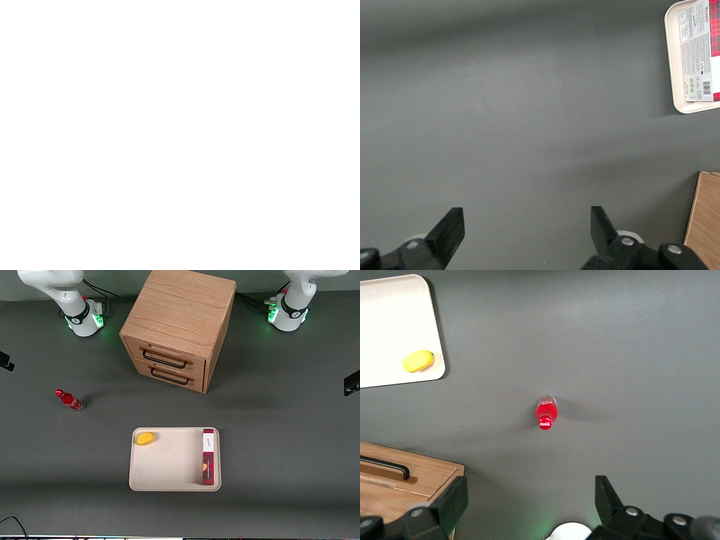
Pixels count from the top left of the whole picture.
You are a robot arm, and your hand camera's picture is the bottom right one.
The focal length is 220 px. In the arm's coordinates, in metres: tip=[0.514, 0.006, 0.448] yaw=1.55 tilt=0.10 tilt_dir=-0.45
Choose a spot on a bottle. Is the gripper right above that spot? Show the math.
Bottle: pixel (546, 411)
Going straight down, the gripper lands at: (546, 389)
Gap right in the picture ~ 0.005 m
Gap up in the picture ~ -0.027 m
Picture right, in the arm's axes = (cos(yaw), sin(yaw)) = (cos(1.55), sin(1.55)) = (0.021, 1.000)
Picture up, in the arm's axes = (-sin(yaw), cos(yaw)) = (-1.000, 0.021)
Move = gap right * picture right + gap up * picture up = 0.005 * (0.021, 1.000) + (-0.027) * (-1.000, 0.021) = (0.027, 0.004) m
Target = tip + move = (0.514, 0.006) + (0.027, 0.004) = (0.541, 0.010) m
Length of the move = sqrt(0.027**2 + 0.004**2) = 0.027 m
Lined up (within 0.02 m)? 0.027 >= 0.02, so no
